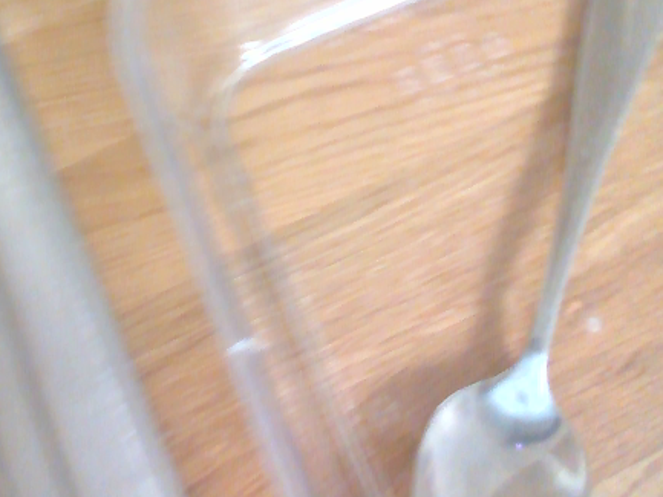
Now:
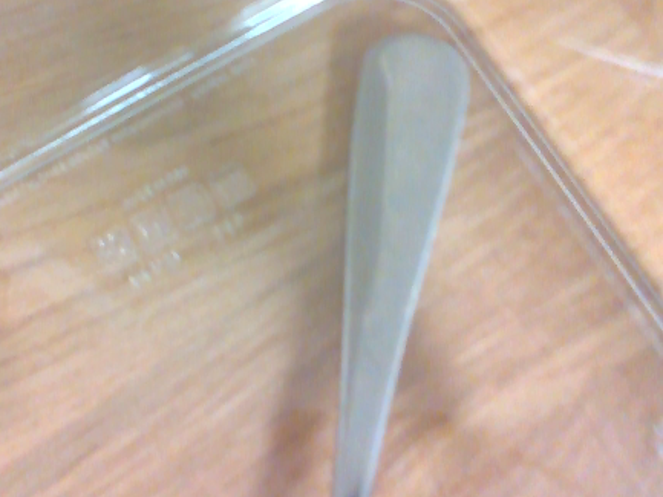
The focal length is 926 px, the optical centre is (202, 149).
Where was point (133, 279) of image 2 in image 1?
[419, 100]
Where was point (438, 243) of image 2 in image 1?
[639, 99]
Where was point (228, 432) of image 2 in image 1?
[478, 201]
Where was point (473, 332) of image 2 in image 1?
[659, 157]
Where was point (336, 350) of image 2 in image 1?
[558, 159]
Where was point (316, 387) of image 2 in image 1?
[542, 181]
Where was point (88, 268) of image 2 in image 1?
[388, 91]
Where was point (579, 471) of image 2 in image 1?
out of view
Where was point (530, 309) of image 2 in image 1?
out of view
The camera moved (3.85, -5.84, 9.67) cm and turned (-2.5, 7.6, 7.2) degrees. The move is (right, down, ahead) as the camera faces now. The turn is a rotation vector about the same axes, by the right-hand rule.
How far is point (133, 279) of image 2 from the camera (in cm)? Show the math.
Same point in image 1: (419, 100)
Lens distortion: small
Corrected for the turn = (419, 100) rotated by (2.5, -7.6, -7.2) degrees = (283, 42)
Shift in y = 42 − 279 = -237 px
Pixels from centre = 42 − 149 = -107 px
Depth = (focal length × move down − pixels from centre × move ahead) / shift = (926 × (-5.84) − (-107) × 9.67) / (-237) = (-5407.84 − (-1034.69)) / (-237) = -4373.15 / (-237) = 18.5 cm
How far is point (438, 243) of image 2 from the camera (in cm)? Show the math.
Same point in image 1: (639, 99)
Lens distortion: small
Corrected for the turn = (639, 99) rotated by (2.5, -7.6, -7.2) degrees = (487, 17)
Shift in y = 17 − 243 = -226 px
Pixels from centre = 17 − 149 = -132 px
Depth = (focal length × move down − pixels from centre × move ahead) / shift = (926 × (-5.84) − (-132) × 9.67) / (-226) = (-5407.84 − (-1276.44)) / (-226) = -4131.4 / (-226) = 18.3 cm
